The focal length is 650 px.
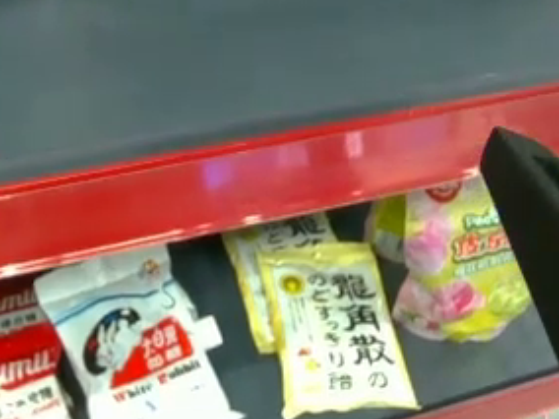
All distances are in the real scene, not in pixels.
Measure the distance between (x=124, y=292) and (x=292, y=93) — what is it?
0.41 m

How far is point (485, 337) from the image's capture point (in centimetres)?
72.0

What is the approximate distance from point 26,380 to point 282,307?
26.3 centimetres

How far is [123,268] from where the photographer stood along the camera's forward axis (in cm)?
66.2

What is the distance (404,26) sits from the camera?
354 millimetres

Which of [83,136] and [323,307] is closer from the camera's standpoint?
[83,136]

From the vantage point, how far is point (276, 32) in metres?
0.34

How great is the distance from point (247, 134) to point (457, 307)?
1.499 ft

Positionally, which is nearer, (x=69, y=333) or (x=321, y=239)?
(x=69, y=333)

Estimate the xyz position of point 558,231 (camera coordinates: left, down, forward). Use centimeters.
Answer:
(-4.4, 0.3, 11.1)

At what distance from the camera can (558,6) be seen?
0.38 meters

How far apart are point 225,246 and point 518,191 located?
640mm

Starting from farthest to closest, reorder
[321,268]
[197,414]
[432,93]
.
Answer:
[321,268] > [197,414] > [432,93]

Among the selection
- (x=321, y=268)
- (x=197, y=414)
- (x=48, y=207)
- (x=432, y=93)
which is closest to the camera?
(x=48, y=207)

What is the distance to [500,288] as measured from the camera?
26.67 inches

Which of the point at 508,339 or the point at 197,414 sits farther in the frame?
the point at 508,339

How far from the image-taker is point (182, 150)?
27.5 centimetres

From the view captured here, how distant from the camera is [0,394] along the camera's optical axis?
22.54 inches

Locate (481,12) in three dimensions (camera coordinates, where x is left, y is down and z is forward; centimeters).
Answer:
(-11.0, -10.9, 36.9)

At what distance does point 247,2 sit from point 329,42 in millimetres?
59

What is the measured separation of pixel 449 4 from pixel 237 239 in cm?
43.0

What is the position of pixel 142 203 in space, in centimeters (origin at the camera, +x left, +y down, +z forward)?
(5.9, -0.2, 27.4)

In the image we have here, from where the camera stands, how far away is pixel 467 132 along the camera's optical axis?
32.2 centimetres
